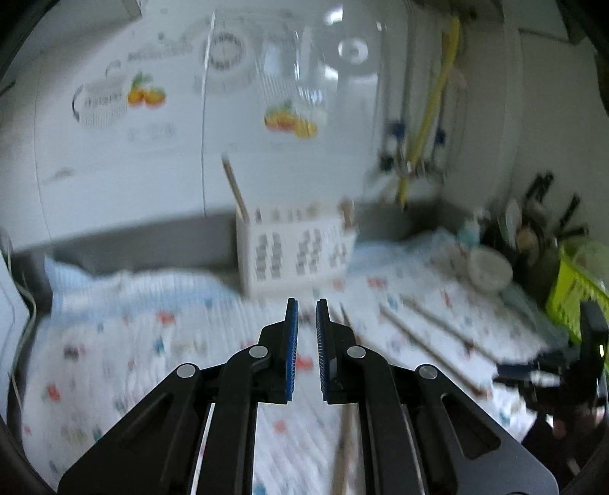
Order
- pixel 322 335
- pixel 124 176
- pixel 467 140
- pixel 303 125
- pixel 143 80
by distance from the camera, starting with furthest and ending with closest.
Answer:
pixel 467 140, pixel 303 125, pixel 124 176, pixel 143 80, pixel 322 335

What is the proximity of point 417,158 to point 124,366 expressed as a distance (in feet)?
2.27

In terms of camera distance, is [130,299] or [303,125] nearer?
[130,299]

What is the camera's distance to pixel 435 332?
12.73 inches

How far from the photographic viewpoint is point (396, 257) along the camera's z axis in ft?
1.72

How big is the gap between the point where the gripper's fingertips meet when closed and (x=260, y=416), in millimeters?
169

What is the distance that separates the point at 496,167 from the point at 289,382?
0.69 meters

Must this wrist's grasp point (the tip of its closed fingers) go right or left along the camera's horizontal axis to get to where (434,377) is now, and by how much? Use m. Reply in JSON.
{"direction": "right", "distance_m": 0.043}

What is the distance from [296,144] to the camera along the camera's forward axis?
38.3 centimetres

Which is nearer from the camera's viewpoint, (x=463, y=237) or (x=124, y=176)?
(x=124, y=176)

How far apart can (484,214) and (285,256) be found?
0.52 meters

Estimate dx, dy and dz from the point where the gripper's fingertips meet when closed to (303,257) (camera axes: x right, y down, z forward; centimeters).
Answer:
(-0.5, -1.9, 21.7)

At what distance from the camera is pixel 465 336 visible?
0.31m

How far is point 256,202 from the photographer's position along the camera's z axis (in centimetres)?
40.3

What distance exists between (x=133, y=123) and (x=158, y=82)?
0.07 meters

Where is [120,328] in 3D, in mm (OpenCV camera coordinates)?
(-281, 124, 253)

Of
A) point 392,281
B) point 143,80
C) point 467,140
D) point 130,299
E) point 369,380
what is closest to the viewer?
point 369,380

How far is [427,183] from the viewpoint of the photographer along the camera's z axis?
1.907 feet

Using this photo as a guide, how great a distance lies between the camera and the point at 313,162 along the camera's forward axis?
41.3 cm

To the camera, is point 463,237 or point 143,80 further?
point 463,237

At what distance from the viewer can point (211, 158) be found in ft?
1.08

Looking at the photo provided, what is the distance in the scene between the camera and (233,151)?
34.0 centimetres

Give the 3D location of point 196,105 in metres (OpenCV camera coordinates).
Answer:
(-0.165, -0.211, 0.276)

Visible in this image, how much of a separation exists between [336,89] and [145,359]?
1.717ft

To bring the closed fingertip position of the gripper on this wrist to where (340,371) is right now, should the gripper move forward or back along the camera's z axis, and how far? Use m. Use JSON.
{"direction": "back", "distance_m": 0.058}

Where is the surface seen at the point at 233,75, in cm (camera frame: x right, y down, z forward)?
(-11.1, -26.0, 27.6)

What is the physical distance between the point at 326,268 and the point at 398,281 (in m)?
0.17
